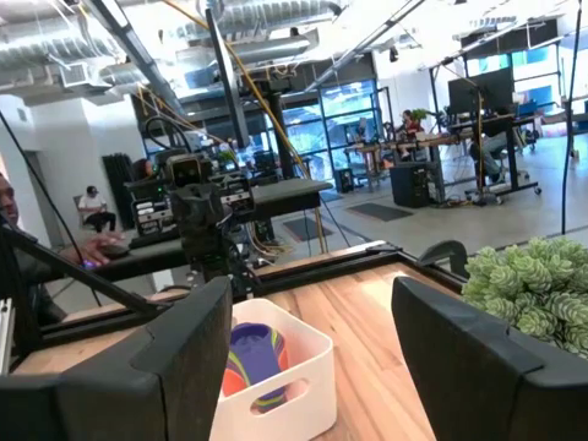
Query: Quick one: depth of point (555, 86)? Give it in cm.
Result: approx. 521.0 cm
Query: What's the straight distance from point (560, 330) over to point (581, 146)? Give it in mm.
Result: approx. 6766 mm
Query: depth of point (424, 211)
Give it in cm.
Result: approx. 446.3 cm
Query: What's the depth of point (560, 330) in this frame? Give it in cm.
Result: approx. 31.9 cm
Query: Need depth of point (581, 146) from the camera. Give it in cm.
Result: approx. 574.0 cm
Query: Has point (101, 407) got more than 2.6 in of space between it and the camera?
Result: no
